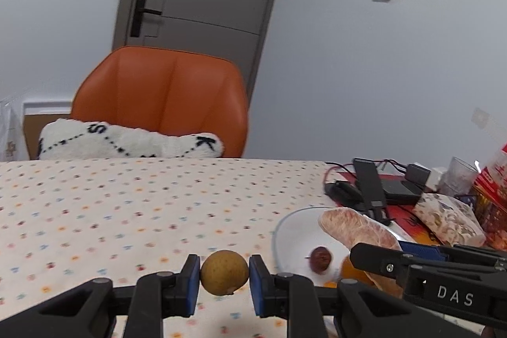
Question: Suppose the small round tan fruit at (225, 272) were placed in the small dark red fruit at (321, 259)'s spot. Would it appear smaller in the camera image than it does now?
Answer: Yes.

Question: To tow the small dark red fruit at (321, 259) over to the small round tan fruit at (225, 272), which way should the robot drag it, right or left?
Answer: Left.

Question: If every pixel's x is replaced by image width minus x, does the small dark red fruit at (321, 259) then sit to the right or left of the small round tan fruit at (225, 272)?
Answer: Left.

